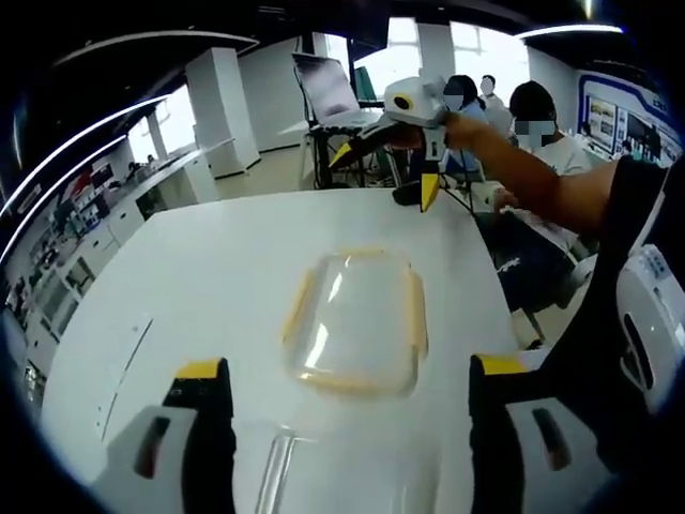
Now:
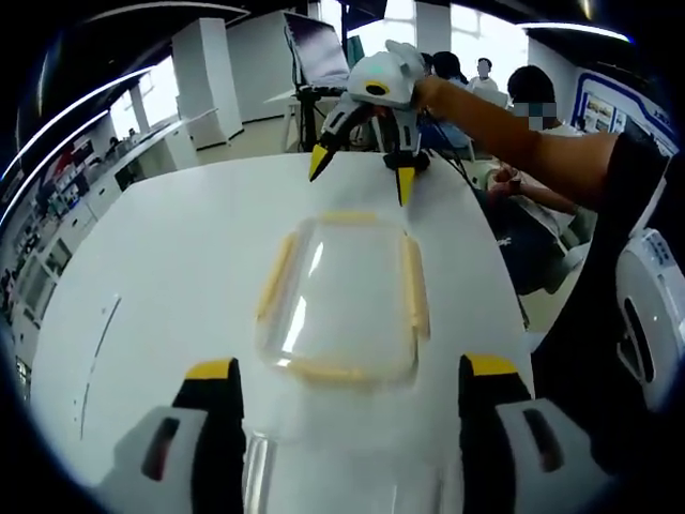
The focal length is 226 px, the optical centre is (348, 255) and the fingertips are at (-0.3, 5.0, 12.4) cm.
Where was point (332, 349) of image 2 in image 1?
[347, 365]
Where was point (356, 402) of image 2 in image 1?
[364, 408]
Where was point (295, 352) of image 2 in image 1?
[316, 367]
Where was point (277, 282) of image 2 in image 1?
[299, 309]
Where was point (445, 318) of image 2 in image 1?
[444, 338]
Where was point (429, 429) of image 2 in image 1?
[425, 432]
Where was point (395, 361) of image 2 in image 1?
[397, 374]
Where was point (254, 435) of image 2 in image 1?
[276, 436]
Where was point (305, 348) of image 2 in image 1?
[324, 364]
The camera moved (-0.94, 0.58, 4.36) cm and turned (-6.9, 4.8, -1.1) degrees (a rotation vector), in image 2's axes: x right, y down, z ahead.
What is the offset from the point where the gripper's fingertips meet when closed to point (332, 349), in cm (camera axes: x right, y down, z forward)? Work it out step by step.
Match in image 1: (347, 365)
Lens distortion: too large to triangulate
Estimated depth ≈ 18.6 cm
Right of the camera ≈ -1.3 cm
Down from the camera ≈ 8.2 cm
Offset = (right, down, depth) - fingertips = (-1.3, 8.2, 18.6) - (-0.3, 5.0, 12.4) = (-1.0, 3.2, 6.2) cm
Would the fingertips close on that exact spot? no
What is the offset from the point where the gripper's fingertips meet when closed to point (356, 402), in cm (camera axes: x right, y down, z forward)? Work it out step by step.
Match in image 1: (364, 408)
Lens distortion: too large to triangulate
Estimated depth ≈ 15.5 cm
Right of the camera ≈ 0.7 cm
Down from the camera ≈ 11.8 cm
Offset = (right, down, depth) - fingertips = (0.7, 11.8, 15.5) - (-0.3, 5.0, 12.4) = (1.0, 6.8, 3.1) cm
Would the fingertips close on that exact spot? no
